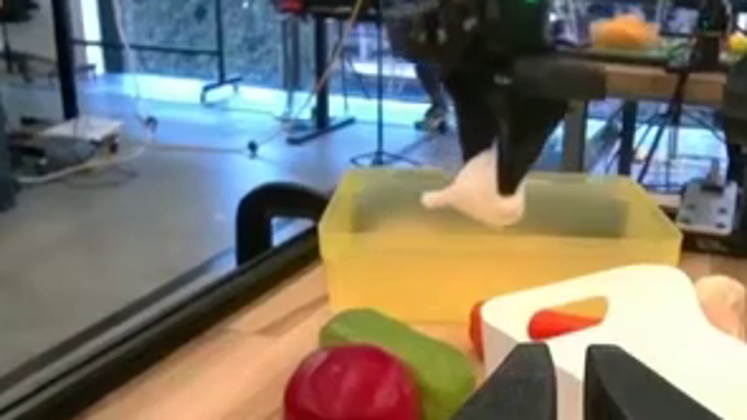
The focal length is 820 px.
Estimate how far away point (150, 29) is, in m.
4.584
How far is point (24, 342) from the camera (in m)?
2.386
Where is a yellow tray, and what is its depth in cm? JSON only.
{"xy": [434, 249], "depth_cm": 56.5}
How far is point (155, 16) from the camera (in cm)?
456.0
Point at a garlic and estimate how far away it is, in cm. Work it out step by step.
Pixel: (479, 198)
Edges: (457, 175), (493, 227)
Size in pixels = √((493 − 457)² + (227 − 175)²) = 63 px
True size ≈ 4.6 cm
Distance from the camera = focal length × true size / size in pixels = 820 × 4.6 / 63 = 59.9 cm
